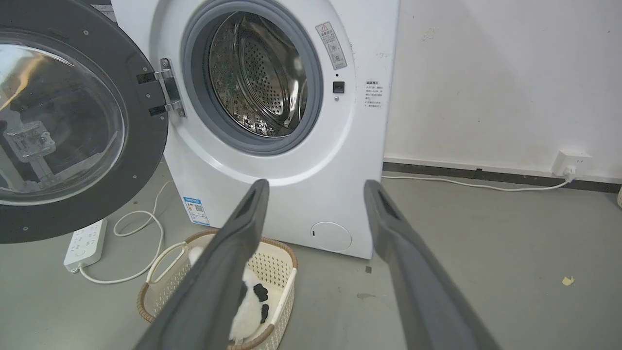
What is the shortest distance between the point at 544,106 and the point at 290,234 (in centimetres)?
96.7

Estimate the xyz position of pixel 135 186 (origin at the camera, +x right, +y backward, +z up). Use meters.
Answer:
(-0.415, -0.562, -0.035)

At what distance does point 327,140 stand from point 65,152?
1.660 ft

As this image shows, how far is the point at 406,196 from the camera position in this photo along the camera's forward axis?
0.940 meters

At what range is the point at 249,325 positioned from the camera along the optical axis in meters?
0.482

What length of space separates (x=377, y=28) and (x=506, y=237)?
0.746 meters

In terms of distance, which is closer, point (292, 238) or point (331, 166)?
point (331, 166)

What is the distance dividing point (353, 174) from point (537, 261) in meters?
0.606

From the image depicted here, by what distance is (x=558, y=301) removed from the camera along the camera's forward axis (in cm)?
54.1

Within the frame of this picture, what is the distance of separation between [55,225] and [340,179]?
59.6 cm

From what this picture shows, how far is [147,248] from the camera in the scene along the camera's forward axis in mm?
767

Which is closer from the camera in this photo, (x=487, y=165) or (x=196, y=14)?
(x=196, y=14)

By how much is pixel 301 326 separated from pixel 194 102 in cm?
59.1

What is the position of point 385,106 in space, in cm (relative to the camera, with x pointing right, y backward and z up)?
(13.7, -43.3, 12.0)

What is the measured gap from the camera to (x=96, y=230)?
815 millimetres

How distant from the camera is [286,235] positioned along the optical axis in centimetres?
70.4

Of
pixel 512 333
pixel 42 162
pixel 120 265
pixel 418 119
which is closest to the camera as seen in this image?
pixel 42 162

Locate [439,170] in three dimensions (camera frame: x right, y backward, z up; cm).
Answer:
(55.4, -102.2, 0.5)

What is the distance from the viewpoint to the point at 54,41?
389 millimetres

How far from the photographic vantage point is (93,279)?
670mm

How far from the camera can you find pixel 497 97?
2.710ft

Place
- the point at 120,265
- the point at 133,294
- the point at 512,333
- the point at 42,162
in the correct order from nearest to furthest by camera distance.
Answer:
the point at 42,162, the point at 512,333, the point at 133,294, the point at 120,265
